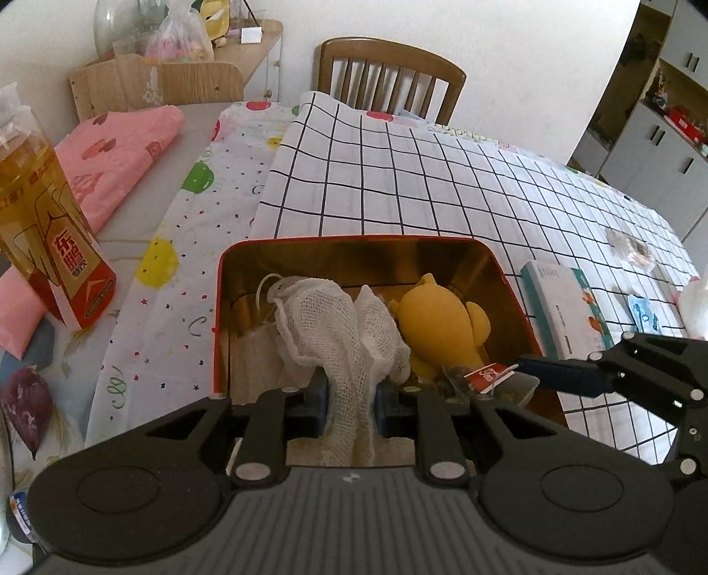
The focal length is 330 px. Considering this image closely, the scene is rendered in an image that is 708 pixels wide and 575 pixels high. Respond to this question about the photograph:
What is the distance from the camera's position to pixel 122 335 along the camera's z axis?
200 millimetres

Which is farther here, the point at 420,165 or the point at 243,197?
the point at 420,165

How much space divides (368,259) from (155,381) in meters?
0.17

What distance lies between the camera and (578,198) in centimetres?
44.2

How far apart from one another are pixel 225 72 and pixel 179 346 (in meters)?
0.44

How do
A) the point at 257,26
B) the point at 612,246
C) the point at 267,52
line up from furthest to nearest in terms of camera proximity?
the point at 257,26 → the point at 267,52 → the point at 612,246

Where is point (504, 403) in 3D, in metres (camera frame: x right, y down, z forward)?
(0.046, 0.032, 0.088)

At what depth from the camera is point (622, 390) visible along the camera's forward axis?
11.3cm

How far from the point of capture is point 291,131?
1.158 feet

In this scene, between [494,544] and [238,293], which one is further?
[238,293]

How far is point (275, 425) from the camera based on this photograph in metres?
0.08

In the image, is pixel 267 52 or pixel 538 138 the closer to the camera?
pixel 267 52

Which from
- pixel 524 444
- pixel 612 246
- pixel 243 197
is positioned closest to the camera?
pixel 524 444

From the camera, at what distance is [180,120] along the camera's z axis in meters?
0.34

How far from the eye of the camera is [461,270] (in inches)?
9.60

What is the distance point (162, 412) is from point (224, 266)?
105mm

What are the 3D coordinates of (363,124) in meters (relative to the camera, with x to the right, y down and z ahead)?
(0.018, -0.243, 0.426)

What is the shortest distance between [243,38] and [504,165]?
0.69m

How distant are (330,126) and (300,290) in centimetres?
31.3

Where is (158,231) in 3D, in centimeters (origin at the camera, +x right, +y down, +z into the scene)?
(-17.4, -5.8, 26.1)

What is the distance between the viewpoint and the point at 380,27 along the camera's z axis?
0.80 meters

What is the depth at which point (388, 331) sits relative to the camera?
15.1 cm

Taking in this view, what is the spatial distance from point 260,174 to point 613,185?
287.4 centimetres
